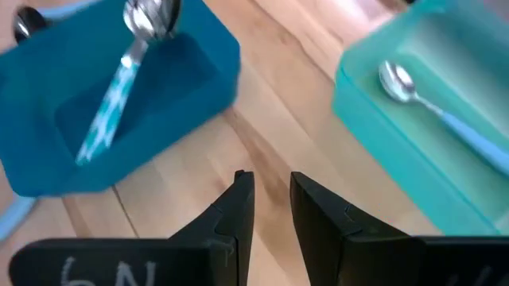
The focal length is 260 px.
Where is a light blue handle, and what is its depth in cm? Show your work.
Position in the image: (101, 131)
Endpoints: (99, 108), (120, 117)
Span in pixels = √((120 - 99)² + (117 - 108)²) = 23 px
Physical span ≈ 1.9 cm
Depth = focal length × physical span / span in pixels = 260 × 1.9 / 23 = 21.5 cm
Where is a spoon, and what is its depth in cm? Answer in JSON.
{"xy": [398, 84], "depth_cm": 23.7}
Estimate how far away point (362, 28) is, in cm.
27.5
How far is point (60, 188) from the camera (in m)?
0.178
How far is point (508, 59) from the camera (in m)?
0.203
